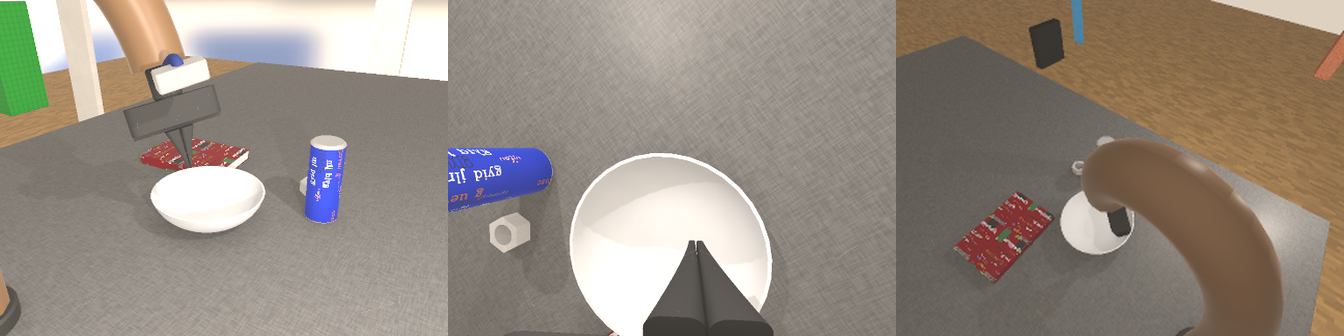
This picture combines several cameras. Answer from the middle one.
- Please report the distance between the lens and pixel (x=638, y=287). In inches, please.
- ~10.0 inches
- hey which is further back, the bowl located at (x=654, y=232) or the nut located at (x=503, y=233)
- the nut
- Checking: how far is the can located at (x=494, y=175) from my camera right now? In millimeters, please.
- ~208 millimeters
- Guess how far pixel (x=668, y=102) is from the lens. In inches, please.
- ~9.7 inches
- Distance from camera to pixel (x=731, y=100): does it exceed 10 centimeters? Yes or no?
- yes
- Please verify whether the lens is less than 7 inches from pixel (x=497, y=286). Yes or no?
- no
